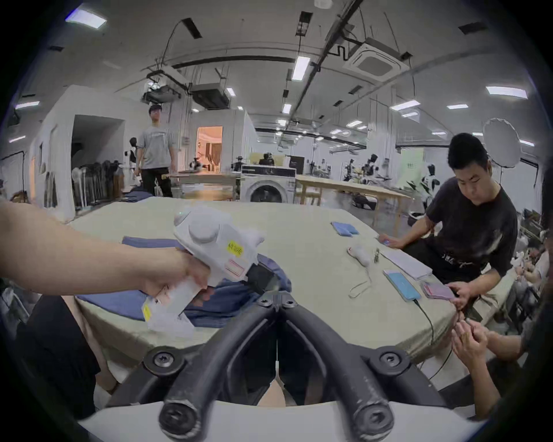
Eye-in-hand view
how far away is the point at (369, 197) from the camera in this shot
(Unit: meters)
4.04 m

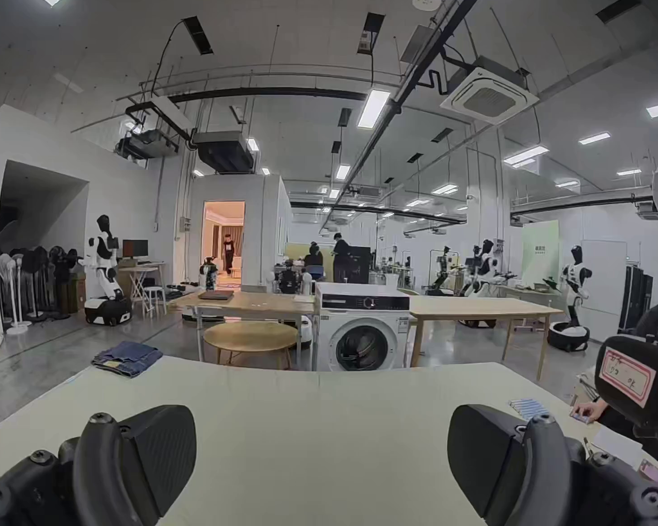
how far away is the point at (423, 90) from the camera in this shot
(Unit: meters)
4.90 m

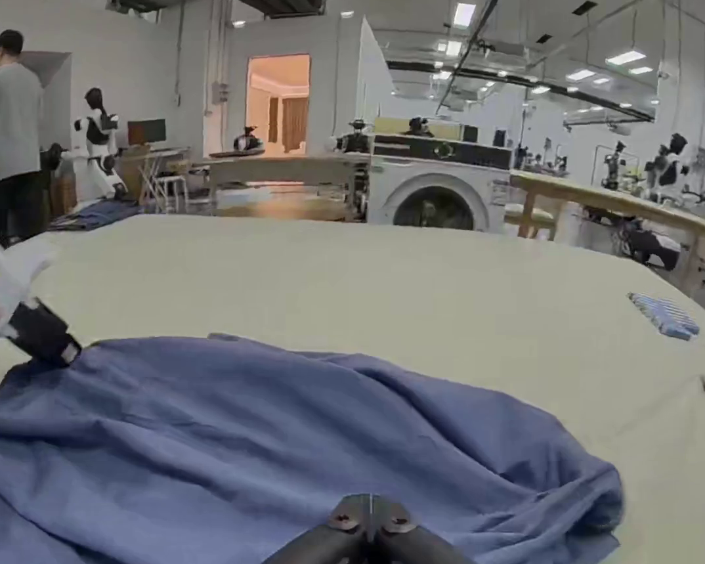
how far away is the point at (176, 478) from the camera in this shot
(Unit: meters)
0.23 m

